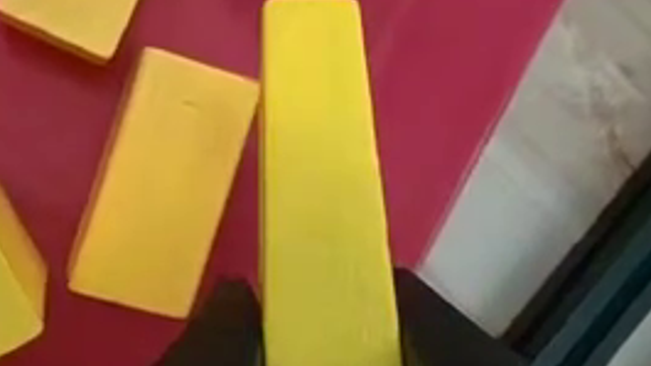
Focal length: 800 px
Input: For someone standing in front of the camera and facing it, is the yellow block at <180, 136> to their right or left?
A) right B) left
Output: A
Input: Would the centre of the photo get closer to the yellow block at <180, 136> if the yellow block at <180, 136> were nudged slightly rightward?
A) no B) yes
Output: B
